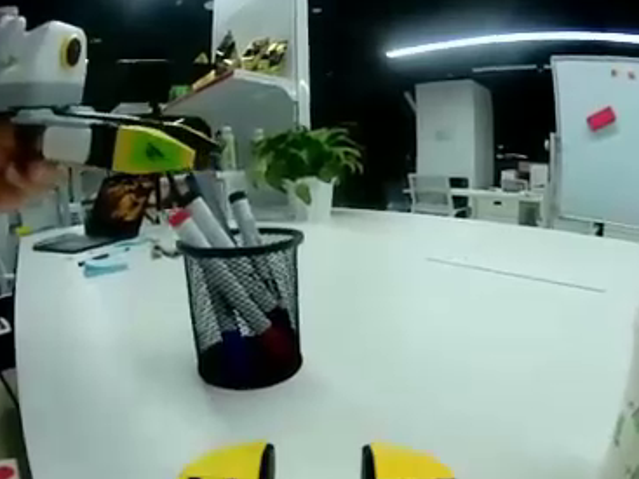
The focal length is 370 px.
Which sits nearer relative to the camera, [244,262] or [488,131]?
[244,262]

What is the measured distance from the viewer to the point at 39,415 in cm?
17.2

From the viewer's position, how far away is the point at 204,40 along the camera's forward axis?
12.825 ft

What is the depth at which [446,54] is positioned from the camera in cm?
489.0

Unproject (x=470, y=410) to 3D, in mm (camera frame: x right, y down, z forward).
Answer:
(94, 104, 195)

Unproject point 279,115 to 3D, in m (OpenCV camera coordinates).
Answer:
(-0.167, -0.524, 1.481)

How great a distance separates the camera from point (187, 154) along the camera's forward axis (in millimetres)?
198

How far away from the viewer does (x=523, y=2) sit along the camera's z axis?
8.757ft

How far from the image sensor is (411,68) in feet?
18.201

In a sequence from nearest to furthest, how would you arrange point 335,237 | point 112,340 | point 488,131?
point 112,340 < point 335,237 < point 488,131

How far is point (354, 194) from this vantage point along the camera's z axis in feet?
18.222

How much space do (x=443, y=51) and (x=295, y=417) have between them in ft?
19.027

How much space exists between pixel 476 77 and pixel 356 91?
2.056 meters

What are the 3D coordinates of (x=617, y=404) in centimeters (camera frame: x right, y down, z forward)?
(20.2, 10.6, 16.6)

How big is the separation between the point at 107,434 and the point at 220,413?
74 mm

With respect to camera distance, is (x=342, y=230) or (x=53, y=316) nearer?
(x=53, y=316)

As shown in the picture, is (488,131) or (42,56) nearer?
(42,56)

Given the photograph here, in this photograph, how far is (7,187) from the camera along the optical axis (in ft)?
0.618

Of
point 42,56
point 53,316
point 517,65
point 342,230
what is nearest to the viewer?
point 42,56

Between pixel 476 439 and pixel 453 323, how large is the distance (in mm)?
173

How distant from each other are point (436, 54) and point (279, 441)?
590.6 cm

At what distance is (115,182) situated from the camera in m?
1.080

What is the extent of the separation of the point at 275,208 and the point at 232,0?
130.5 cm
